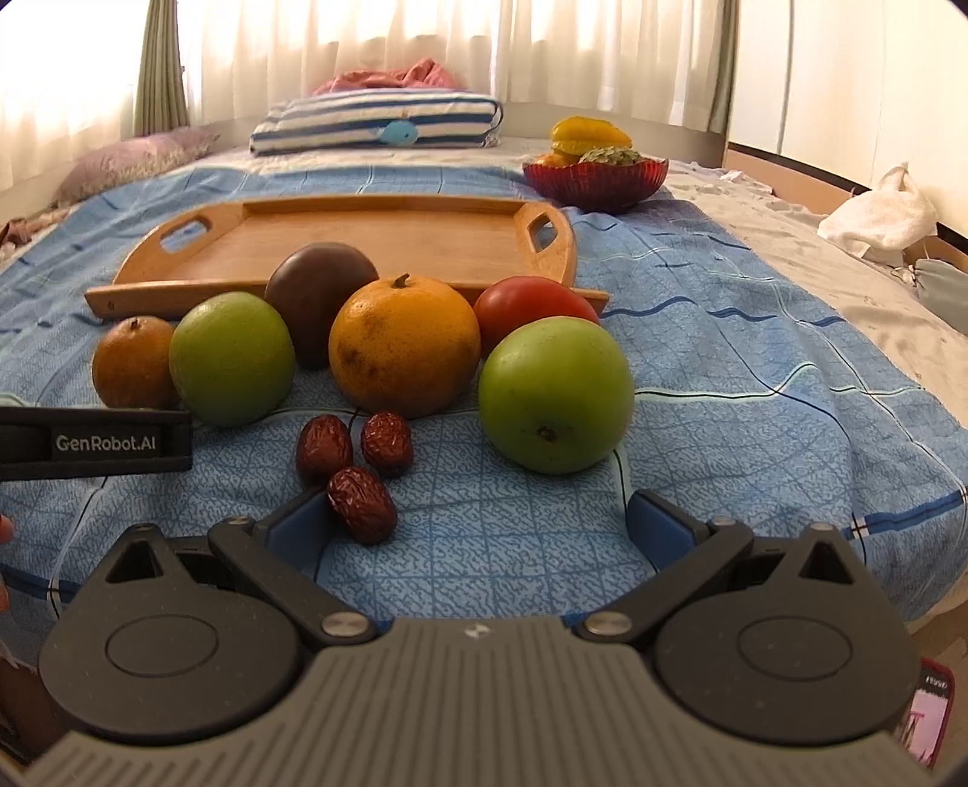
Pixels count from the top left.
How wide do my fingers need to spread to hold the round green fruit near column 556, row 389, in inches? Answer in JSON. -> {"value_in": 2.2}
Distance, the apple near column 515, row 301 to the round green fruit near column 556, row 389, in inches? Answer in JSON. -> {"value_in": 2.6}
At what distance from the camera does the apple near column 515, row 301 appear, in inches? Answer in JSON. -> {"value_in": 7.9}
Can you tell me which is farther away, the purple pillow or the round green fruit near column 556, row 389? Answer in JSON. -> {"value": "purple pillow"}
